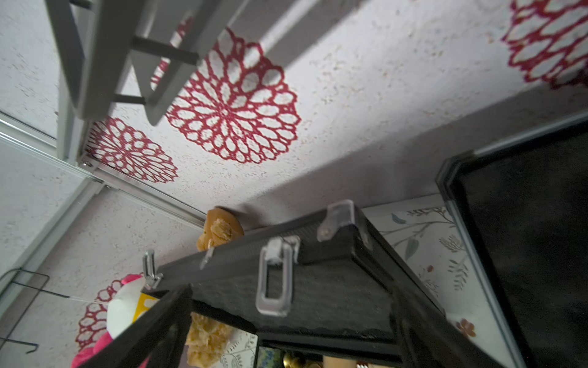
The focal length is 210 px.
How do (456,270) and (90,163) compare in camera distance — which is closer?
(456,270)

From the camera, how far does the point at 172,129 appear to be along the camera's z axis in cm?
33.4

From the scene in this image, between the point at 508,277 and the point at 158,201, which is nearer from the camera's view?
the point at 508,277

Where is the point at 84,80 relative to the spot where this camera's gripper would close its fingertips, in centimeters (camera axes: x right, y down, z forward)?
(-10.3, -9.6, 0.6)

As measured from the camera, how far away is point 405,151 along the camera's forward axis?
287mm

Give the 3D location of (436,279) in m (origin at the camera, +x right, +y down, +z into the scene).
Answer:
(0.184, 0.117, 0.261)

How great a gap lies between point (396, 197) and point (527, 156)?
0.238 metres

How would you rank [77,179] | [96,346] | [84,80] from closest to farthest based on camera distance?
[84,80] → [96,346] → [77,179]

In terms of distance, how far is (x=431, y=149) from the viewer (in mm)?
277

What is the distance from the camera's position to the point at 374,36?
0.185m

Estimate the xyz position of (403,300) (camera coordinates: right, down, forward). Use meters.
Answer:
(0.047, 0.047, 0.086)

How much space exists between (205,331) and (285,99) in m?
0.354

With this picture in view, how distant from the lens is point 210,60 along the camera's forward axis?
0.229m

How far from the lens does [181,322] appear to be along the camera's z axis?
88 millimetres

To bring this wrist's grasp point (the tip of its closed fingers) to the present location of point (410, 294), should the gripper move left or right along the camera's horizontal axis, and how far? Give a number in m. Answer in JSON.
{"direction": "right", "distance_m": 0.048}

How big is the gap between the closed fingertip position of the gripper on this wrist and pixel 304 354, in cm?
27.6

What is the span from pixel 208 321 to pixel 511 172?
41.2cm

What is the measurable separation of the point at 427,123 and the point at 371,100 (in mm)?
76

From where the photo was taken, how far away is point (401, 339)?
0.088m

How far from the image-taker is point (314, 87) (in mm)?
235

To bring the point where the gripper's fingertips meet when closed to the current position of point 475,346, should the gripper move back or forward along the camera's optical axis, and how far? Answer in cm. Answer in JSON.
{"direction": "back", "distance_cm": 3.4}

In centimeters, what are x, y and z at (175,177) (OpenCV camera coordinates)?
(-26.1, -0.5, 46.2)

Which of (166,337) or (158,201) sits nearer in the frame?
(166,337)

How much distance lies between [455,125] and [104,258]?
67.9 centimetres

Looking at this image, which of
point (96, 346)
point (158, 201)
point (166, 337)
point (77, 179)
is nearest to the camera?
point (166, 337)

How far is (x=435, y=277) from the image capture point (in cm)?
26.2

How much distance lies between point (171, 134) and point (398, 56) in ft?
1.117
